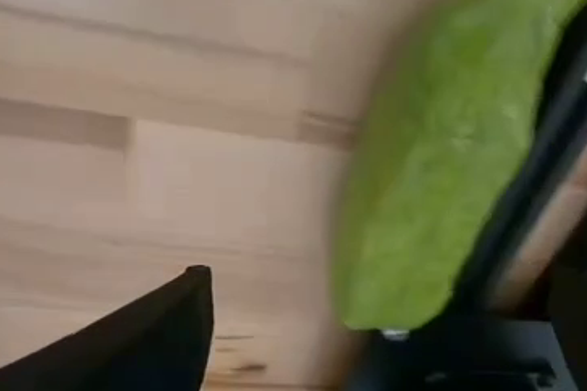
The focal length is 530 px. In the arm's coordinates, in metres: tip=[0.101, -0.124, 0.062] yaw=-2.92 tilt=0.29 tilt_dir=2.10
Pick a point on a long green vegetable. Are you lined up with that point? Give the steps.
Long green vegetable: pixel (450, 146)
Where the gripper would land: (351, 113)
Gap right in the image ≈ 0.022 m
Gap up in the image ≈ 0.008 m (measured parallel to the ground, though from here the point appears below the landing spot)
Image right, in the arm's axes = (cos(yaw), sin(yaw)) = (cos(-2.92), sin(-2.92)) = (-0.976, -0.220)
Image up, in the arm's axes = (-sin(yaw), cos(yaw)) = (0.220, -0.976)
Move = gap right · image right + gap up · image up = 0.022 · (-0.976, -0.220) + 0.008 · (0.220, -0.976) = (-0.020, -0.013) m
New position = tip + move = (0.101, -0.124) + (-0.020, -0.013) = (0.081, -0.137) m
Distance to move = √((-0.020)² + (-0.013)²) = 0.024 m
Lined up (within 0.02 m)? 0.024 ≥ 0.02, so no
